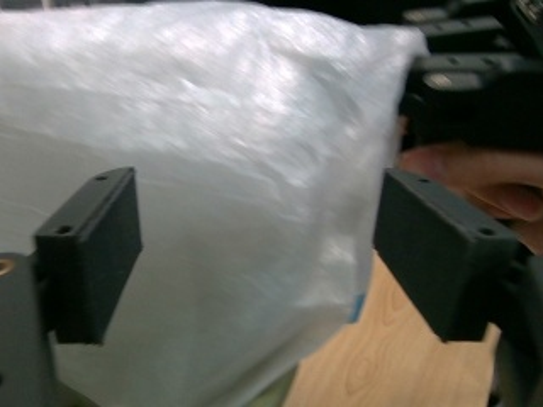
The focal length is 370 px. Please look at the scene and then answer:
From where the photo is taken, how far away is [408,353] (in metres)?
0.387

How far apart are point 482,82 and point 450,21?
4.8 cm

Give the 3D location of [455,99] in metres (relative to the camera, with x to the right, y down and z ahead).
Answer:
(0.061, -0.035, 0.128)

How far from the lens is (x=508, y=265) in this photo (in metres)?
0.078

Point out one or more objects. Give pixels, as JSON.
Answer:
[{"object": "bag", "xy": [175, 134]}]

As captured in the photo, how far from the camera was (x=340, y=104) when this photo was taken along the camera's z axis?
0.472 ft

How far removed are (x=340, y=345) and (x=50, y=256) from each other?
0.358m

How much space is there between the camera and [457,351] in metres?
0.403

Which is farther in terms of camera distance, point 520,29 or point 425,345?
point 425,345

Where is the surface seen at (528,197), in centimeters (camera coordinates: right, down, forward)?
(10.4, -0.2, 15.9)

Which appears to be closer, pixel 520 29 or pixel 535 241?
pixel 520 29

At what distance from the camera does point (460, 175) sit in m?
0.149

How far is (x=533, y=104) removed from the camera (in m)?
0.126

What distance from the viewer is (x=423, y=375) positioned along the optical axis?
371 millimetres

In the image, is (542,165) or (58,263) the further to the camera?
(542,165)

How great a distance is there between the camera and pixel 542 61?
123 millimetres

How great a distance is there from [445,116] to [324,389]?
11.22 inches

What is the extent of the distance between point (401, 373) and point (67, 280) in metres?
0.374
